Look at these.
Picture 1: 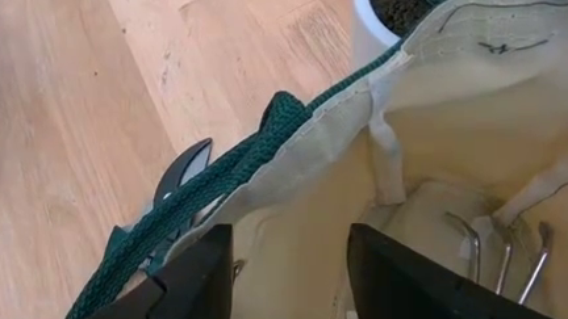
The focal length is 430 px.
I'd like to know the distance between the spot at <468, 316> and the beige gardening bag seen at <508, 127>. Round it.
11 centimeters
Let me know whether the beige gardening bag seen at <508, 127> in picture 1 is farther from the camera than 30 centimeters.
no
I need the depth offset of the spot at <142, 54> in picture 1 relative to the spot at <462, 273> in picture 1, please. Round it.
10 centimeters
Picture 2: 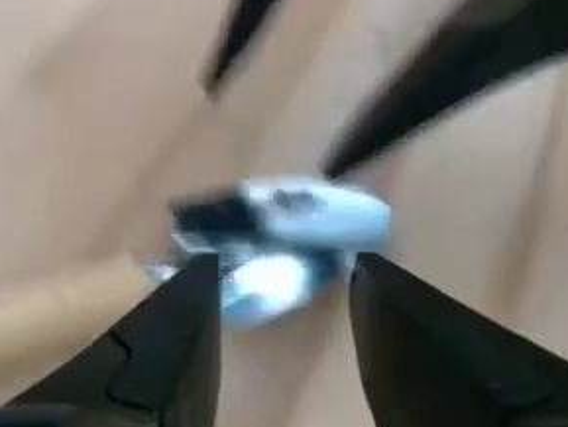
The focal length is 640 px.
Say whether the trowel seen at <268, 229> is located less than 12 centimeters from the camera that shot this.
no
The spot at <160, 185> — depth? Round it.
20 centimeters
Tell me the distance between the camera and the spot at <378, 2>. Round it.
26 centimeters
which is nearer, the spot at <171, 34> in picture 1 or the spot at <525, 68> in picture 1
the spot at <525, 68> in picture 1
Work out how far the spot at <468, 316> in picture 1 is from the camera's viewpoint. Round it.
6 centimeters
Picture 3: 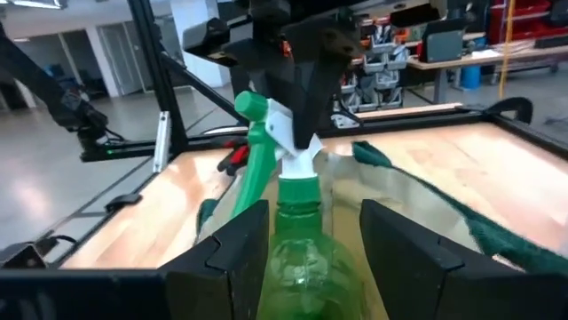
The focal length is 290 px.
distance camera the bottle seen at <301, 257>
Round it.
18 centimeters
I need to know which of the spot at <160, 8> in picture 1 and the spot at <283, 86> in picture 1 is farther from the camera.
the spot at <160, 8> in picture 1
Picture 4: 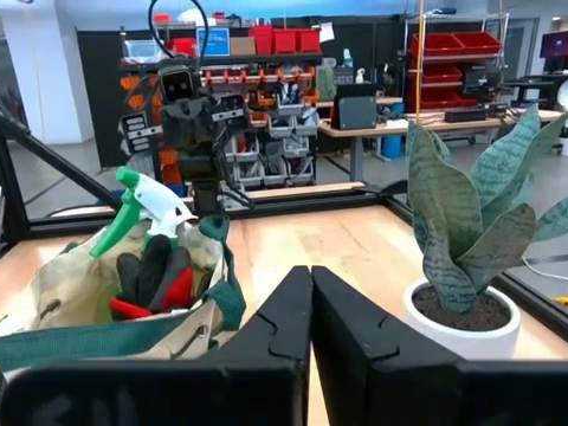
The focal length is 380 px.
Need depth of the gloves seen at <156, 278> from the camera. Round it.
30 centimeters
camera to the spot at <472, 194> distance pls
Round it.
27 centimeters
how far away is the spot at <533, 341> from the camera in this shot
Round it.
40 centimeters
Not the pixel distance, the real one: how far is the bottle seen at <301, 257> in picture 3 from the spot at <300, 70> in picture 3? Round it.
12 centimeters
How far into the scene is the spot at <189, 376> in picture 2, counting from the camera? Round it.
7 centimeters
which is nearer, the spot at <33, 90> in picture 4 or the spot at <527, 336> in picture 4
the spot at <527, 336> in picture 4
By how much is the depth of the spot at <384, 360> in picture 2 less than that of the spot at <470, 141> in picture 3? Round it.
46 centimeters
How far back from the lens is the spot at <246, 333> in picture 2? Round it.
18 centimeters
